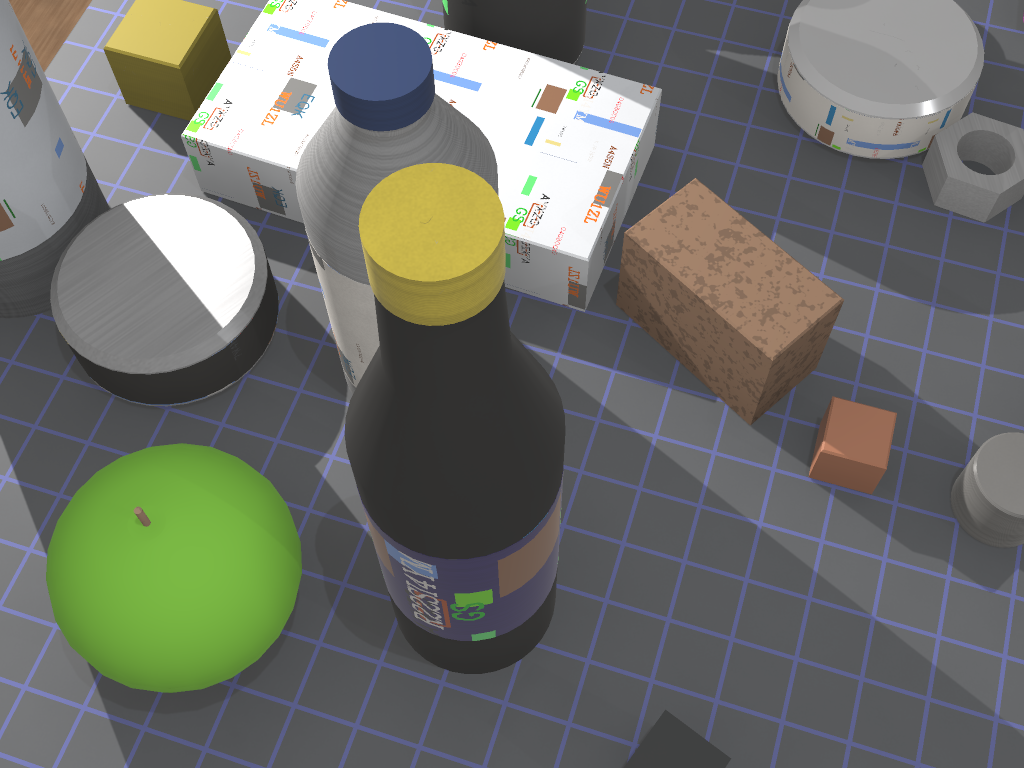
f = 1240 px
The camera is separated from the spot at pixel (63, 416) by 0.495 m.
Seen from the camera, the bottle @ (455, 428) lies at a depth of 0.299 m.
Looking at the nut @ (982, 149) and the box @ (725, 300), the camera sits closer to the box.
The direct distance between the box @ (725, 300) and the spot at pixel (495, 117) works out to 0.132 m.
